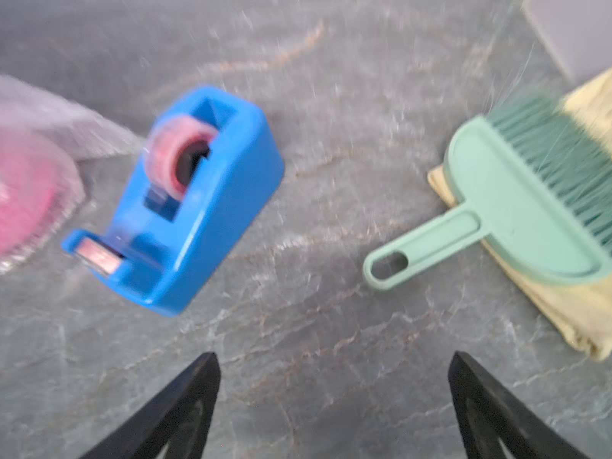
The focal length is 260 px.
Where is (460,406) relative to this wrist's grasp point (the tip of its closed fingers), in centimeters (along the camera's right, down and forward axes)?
(4.3, 0.9, -1.0)

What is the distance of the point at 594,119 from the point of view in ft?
0.579

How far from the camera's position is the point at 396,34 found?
0.247 meters

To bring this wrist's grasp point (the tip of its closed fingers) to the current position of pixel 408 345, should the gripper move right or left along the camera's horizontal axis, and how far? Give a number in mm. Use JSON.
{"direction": "right", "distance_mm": 47}

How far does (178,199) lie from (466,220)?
16.9 centimetres

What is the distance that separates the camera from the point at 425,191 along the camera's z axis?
0.579 ft

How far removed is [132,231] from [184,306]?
47 mm

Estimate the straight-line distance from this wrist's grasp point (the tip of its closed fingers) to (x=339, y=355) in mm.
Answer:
48

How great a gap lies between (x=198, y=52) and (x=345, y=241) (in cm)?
22.4

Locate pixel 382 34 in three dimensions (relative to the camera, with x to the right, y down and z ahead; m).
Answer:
(0.078, -0.183, 0.248)

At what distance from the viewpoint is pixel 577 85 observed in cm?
20.7

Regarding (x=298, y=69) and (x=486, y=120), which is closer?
(x=486, y=120)

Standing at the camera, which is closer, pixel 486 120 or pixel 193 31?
pixel 486 120

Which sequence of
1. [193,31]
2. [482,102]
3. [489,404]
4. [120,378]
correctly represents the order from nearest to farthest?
[489,404]
[120,378]
[482,102]
[193,31]

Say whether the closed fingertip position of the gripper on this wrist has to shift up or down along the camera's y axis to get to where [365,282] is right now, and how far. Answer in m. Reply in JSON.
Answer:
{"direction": "up", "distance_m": 0.019}

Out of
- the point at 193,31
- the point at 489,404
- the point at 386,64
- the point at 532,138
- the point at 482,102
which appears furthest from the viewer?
the point at 193,31

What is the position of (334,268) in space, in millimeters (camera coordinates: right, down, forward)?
(19, 22, 159)

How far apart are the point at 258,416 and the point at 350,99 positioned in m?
0.216

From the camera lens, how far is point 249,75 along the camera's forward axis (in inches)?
9.23

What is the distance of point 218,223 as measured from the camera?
146 mm

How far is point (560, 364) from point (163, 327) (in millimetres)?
220

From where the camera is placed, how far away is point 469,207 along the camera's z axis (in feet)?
0.504

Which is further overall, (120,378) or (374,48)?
(374,48)

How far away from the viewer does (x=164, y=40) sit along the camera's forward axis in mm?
261

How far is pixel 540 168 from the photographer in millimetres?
160

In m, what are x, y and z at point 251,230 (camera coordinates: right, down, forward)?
(-0.034, 0.000, 0.172)

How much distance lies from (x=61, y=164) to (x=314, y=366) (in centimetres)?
21.6
